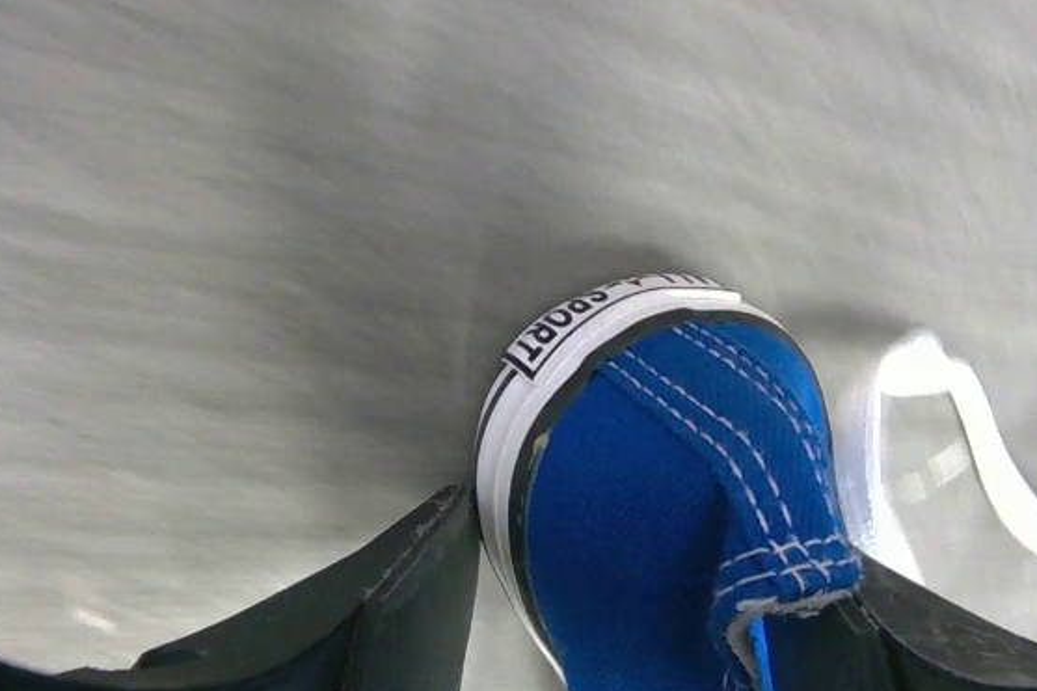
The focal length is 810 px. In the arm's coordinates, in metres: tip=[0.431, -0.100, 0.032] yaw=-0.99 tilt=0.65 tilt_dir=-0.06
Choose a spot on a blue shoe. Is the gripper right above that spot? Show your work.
Blue shoe: at (658, 494)
Spot straight below the gripper: (610, 502)
Gap right in the image ≈ -0.006 m (measured in the arm's xy plane; from this camera angle, the point appears right of the landing spot)
Gap up in the image ≈ 0.018 m
Image right, in the arm's axes = (cos(yaw), sin(yaw)) = (cos(-0.99), sin(-0.99)) = (0.549, -0.836)
Image up, in the arm's axes = (-sin(yaw), cos(yaw)) = (0.836, 0.549)
Move = gap right × image right + gap up × image up = -0.006 × (0.549, -0.836) + 0.018 × (0.836, 0.549) = (0.012, 0.015) m
Goal = tip + move = (0.431, -0.100) + (0.012, 0.015) = (0.443, -0.085) m
Distance to move = √(0.012² + 0.015²) = 0.019 m
Lined up (within 0.02 m)? 0.019 < 0.02, so yes
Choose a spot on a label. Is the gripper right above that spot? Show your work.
Label: at (525, 354)
Spot straight below the gripper: (610, 502)
Gap right in the image ≈ -0.014 m
Gap up in the image ≈ 0.030 m
Image right, in the arm's axes = (cos(yaw), sin(yaw)) = (cos(-0.99), sin(-0.99)) = (0.549, -0.836)
Image up, in the arm's axes = (-sin(yaw), cos(yaw)) = (0.836, 0.549)
Move = gap right × image right + gap up × image up = -0.014 × (0.549, -0.836) + 0.030 × (0.836, 0.549) = (0.017, 0.028) m
Goal = tip + move = (0.431, -0.100) + (0.017, 0.028) = (0.448, -0.072) m
Distance to move = √(0.017² + 0.028²) = 0.033 m
Lined up (within 0.02 m)? 0.033 ≥ 0.02, so no
